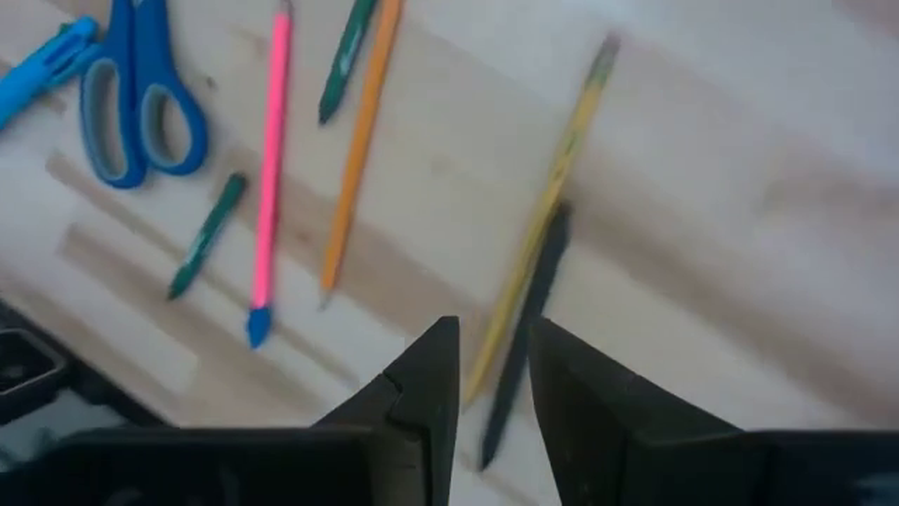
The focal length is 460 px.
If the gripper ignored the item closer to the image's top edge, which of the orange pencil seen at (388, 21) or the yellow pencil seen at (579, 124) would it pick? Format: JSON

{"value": "the yellow pencil"}

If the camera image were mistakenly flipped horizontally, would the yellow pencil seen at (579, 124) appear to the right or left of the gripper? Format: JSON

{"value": "left"}

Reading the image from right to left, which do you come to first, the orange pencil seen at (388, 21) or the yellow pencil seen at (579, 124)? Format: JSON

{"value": "the yellow pencil"}

